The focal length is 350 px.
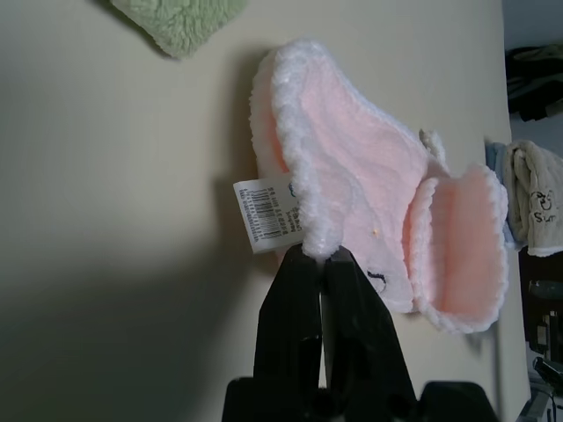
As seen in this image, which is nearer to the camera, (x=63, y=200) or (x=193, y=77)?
(x=63, y=200)

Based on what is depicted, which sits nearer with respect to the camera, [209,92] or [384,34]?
[209,92]

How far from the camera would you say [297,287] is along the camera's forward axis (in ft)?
0.299

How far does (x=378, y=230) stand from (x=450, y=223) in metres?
0.104

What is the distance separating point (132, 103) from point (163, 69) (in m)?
0.019

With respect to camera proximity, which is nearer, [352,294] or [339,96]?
[352,294]

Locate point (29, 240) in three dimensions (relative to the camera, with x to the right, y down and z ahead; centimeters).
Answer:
(-6.6, 0.6, 9.0)

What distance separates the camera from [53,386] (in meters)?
0.092

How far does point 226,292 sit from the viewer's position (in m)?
0.139

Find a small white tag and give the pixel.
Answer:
(266, 214)

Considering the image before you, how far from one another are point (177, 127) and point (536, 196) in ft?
1.965

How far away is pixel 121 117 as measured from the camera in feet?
0.362

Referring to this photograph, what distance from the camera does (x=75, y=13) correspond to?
10.0 cm

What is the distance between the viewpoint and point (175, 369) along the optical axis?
12.0 cm

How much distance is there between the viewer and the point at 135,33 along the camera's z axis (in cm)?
11.4

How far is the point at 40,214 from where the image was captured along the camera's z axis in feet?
0.302

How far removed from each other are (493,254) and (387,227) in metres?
0.091

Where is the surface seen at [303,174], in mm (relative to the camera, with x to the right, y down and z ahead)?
(7, -13, 112)
